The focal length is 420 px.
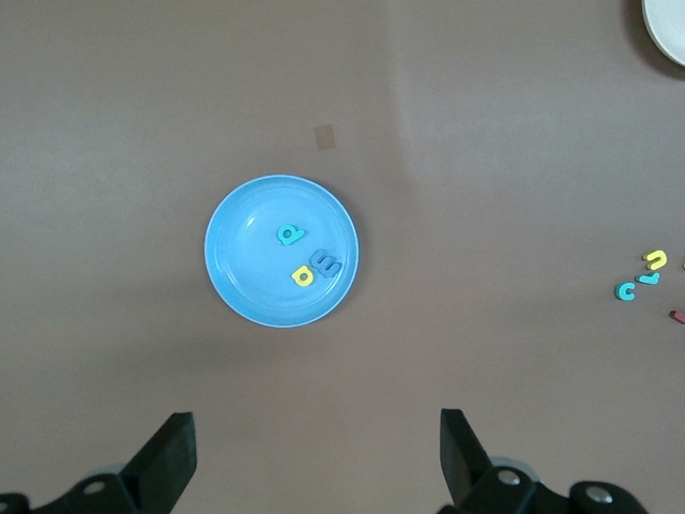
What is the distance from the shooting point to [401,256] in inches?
22.11

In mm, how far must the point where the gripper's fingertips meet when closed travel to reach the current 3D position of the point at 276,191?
412

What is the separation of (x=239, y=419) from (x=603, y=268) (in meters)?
0.552

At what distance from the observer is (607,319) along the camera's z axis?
0.574 metres

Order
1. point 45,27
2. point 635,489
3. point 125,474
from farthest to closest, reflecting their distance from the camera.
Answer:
point 635,489 > point 45,27 > point 125,474

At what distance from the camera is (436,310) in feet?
1.878

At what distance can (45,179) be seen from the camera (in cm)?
54.7

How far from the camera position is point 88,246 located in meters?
0.560

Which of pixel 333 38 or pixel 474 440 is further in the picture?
pixel 333 38

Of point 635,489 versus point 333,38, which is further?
point 635,489

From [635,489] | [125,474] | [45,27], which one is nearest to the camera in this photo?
[125,474]

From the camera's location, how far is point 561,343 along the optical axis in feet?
1.900

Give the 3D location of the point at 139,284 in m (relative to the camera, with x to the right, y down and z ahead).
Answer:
(-0.284, 0.031, 0.568)

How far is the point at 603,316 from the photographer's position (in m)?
0.573

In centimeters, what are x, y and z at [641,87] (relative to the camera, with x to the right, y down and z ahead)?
(38.0, -22.4, 52.9)

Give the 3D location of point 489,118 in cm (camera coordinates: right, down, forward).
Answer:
(18.6, -18.6, 53.5)

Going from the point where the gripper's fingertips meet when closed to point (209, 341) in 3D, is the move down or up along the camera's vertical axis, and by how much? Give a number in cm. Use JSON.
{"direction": "down", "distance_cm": 4.9}

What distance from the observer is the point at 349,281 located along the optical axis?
0.543 metres

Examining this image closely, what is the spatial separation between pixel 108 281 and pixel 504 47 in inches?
23.93

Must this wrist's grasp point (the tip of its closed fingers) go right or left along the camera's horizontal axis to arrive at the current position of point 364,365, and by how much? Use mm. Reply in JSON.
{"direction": "right", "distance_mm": 36}

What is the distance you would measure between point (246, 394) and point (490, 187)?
1.451 feet

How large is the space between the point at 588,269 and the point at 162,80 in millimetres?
618

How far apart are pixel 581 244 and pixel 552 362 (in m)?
0.170

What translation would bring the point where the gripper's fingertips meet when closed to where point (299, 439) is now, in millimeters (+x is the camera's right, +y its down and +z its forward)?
(-58, 197, 437)

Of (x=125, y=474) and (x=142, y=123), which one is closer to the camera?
(x=125, y=474)

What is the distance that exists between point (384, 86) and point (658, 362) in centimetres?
54.1

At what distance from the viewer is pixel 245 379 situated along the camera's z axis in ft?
1.928
